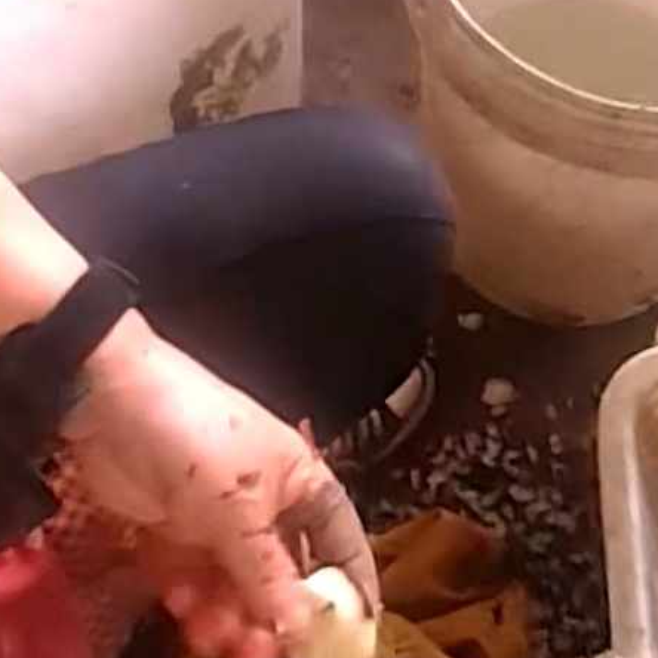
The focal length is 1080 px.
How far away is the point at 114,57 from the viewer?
24.64 inches

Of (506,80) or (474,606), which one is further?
(474,606)

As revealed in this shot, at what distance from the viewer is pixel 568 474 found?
880 millimetres

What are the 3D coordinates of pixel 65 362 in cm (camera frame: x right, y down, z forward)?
(-9.4, 1.1, 40.0)

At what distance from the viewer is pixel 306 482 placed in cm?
42.8

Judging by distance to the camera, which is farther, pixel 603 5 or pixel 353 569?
pixel 603 5

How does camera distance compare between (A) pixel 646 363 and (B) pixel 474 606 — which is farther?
(B) pixel 474 606

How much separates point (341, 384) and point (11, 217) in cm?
24.0

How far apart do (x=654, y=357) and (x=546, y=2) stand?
1.831 feet

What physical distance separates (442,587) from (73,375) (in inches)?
15.18

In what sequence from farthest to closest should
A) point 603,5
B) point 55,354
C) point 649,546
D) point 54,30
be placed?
point 603,5 → point 54,30 → point 649,546 → point 55,354

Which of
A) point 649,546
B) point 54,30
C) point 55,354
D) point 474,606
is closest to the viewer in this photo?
point 55,354

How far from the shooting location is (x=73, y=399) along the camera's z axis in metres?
0.404

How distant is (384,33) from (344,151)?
0.592 m

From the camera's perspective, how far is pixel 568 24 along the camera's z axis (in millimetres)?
955

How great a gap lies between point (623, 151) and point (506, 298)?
12.37 inches

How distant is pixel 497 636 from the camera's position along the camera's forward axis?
68.5 centimetres

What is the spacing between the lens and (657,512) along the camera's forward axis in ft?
1.612

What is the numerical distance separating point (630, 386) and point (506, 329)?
0.463 m

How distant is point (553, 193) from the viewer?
2.360 feet

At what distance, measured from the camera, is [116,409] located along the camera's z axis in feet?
1.319

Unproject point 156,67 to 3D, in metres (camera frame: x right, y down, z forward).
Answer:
(-0.105, -0.160, 0.657)

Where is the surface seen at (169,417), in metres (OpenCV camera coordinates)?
(-0.057, 0.031, 0.400)
